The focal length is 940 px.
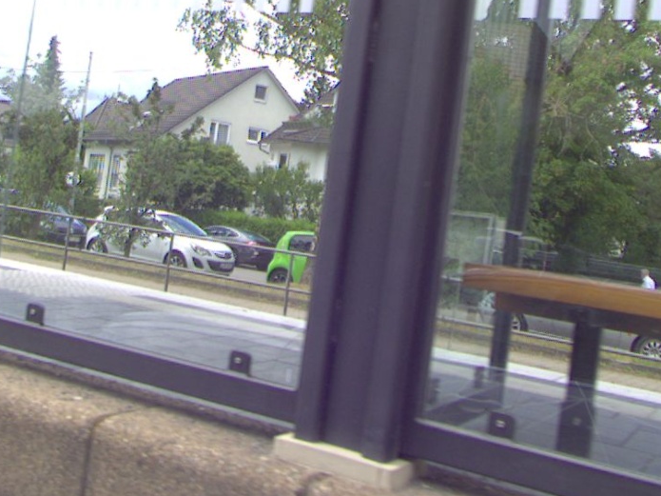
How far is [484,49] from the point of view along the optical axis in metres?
2.20

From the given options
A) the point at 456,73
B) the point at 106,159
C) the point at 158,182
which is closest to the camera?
the point at 456,73

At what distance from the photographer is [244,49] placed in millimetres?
19058

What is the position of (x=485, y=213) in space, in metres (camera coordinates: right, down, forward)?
(0.36, -0.08, 2.25)

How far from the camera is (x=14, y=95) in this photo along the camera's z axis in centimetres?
2042

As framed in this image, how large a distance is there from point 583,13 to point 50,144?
1868cm

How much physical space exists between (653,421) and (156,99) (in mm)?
11566

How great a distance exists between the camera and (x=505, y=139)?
249cm

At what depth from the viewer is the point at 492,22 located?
2349 mm

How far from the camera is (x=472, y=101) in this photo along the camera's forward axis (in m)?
2.22

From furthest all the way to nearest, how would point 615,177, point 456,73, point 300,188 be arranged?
point 300,188, point 615,177, point 456,73

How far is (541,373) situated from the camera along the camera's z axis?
182 inches

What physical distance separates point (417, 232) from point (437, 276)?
0.41ft

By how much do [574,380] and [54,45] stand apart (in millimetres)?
73579

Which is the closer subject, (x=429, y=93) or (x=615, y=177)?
(x=429, y=93)

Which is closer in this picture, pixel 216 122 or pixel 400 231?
pixel 400 231

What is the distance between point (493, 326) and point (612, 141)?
92.0 ft

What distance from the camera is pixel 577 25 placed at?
2123 mm

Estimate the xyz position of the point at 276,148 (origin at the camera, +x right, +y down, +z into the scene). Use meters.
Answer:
(-2.99, -5.25, 51.04)

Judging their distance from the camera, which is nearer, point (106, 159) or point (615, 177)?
point (615, 177)

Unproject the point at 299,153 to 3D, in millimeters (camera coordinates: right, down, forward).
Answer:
(-1635, -4616, 47587)

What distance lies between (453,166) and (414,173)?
0.09 m

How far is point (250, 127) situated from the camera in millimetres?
58585
